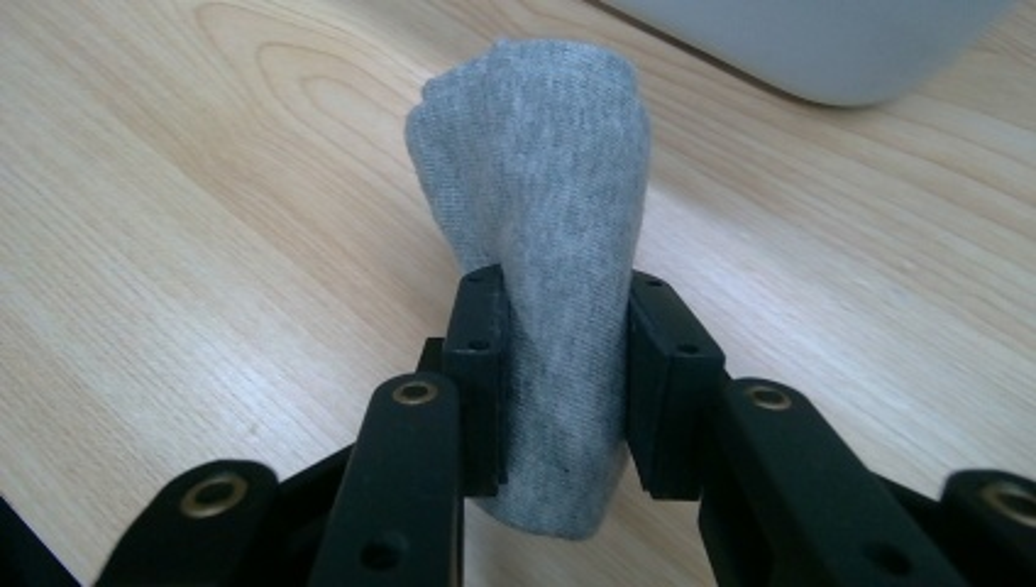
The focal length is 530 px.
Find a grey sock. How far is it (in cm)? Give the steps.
Position in the image: (526, 125)
Edge pixels: (527, 42), (527, 529)
Apparent size = 529 - 42 = 487 px
True size ≈ 7.9 cm
Depth = focal length · true size / apparent size = 530 · 7.9 / 487 = 8.6 cm
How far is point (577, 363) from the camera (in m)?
0.08
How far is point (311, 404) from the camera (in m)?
0.14
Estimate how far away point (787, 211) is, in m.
0.15
